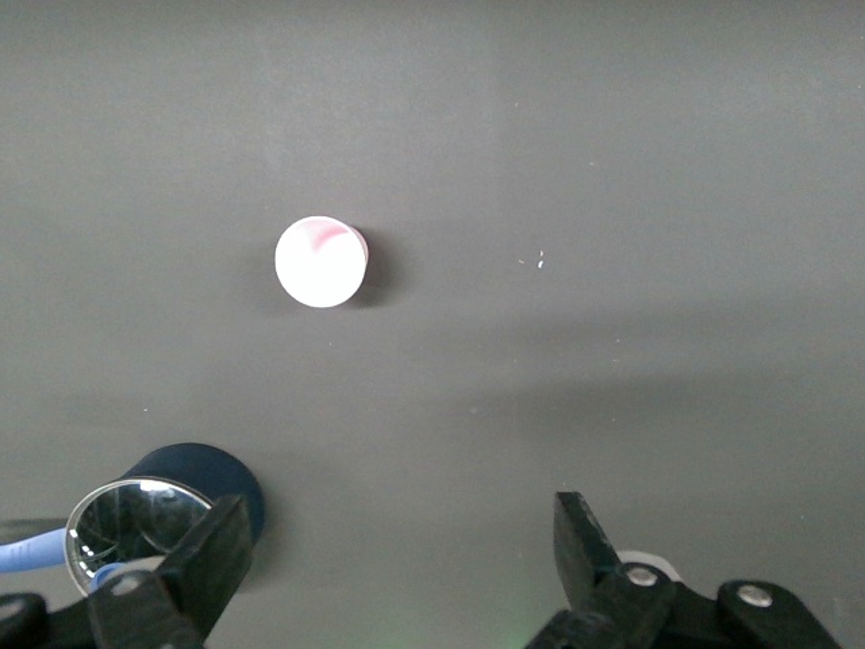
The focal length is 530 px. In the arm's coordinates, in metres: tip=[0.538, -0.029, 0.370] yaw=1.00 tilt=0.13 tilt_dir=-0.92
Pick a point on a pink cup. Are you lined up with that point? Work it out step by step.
Pink cup: pixel (322, 261)
Going straight down, the gripper lands at: (443, 315)
Offset right in the picture ≈ -0.115 m
Offset up in the picture ≈ 0.057 m
Picture right, in the arm's axes = (cos(yaw), sin(yaw)) = (cos(1.00), sin(1.00)) = (0.540, 0.841)
Picture up, in the arm's axes = (-sin(yaw), cos(yaw)) = (-0.841, 0.540)
Move = offset right · picture right + offset up · picture up = -0.115 · (0.540, 0.841) + 0.057 · (-0.841, 0.540) = (-0.110, -0.066) m
New position = tip + move = (0.538, -0.029) + (-0.110, -0.066) = (0.428, -0.095) m
Length of the move = √((-0.110)² + (-0.066)²) = 0.128 m
Lined up (within 0.02 m)? 0.128 ≥ 0.02, so no
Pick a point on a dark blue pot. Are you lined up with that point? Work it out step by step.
Dark blue pot: pixel (168, 509)
Going straight down, the gripper lands at: (443, 315)
Offset right in the picture ≈ -0.268 m
Offset up in the picture ≈ -0.176 m
Picture right, in the arm's axes = (cos(yaw), sin(yaw)) = (cos(1.00), sin(1.00)) = (0.540, 0.841)
Picture up, in the arm's axes = (-sin(yaw), cos(yaw)) = (-0.841, 0.540)
Move = offset right · picture right + offset up · picture up = -0.268 · (0.540, 0.841) + (-0.176) · (-0.841, 0.540) = (0.003, -0.320) m
New position = tip + move = (0.538, -0.029) + (0.003, -0.320) = (0.541, -0.349) m
Length of the move = √(0.003² + (-0.320)²) = 0.320 m
Lined up (within 0.02 m)? 0.320 ≥ 0.02, so no
